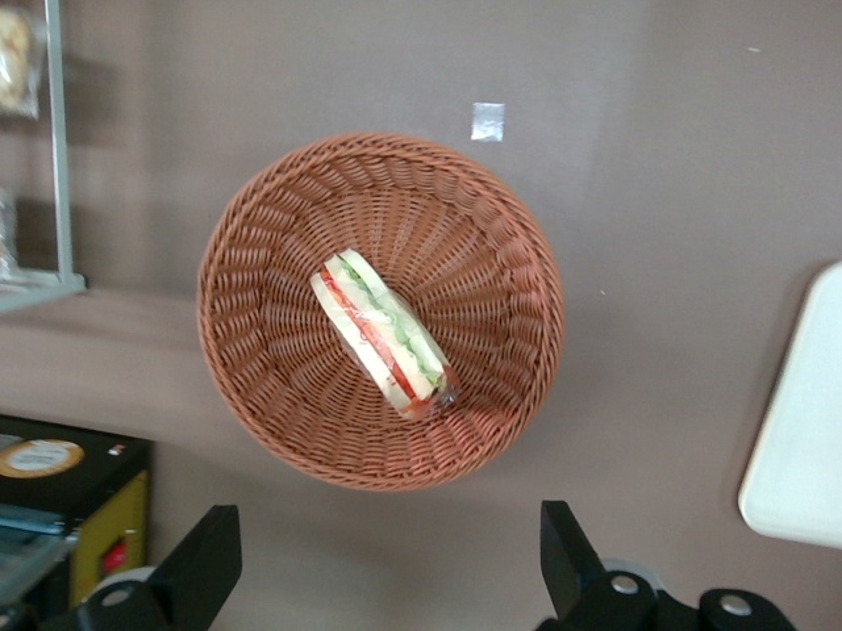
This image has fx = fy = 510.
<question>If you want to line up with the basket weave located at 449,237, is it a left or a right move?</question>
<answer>right</answer>
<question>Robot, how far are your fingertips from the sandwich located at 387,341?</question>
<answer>20.6 cm</answer>
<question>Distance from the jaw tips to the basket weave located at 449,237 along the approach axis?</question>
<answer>28.5 cm</answer>
